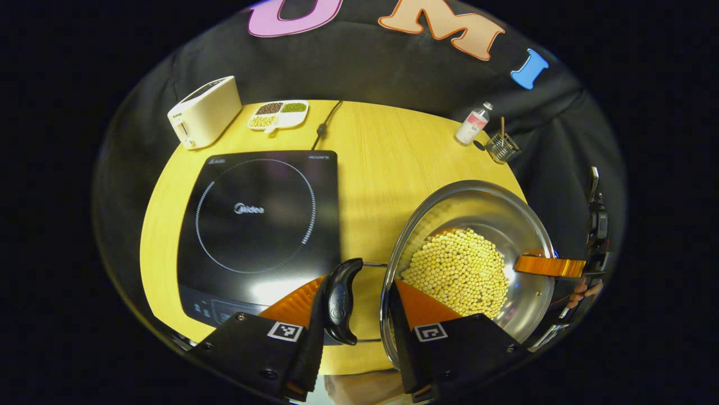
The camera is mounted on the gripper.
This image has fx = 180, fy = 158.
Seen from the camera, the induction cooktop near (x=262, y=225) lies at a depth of 21.7 centimetres.
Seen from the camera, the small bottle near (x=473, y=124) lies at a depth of 37.9 centimetres.
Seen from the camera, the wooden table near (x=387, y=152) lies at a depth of 39.2 centimetres.
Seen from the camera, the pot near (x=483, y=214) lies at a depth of 19.9 centimetres.
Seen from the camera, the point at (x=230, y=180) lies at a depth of 23.6 centimetres.
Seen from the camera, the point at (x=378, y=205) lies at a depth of 32.1 centimetres.
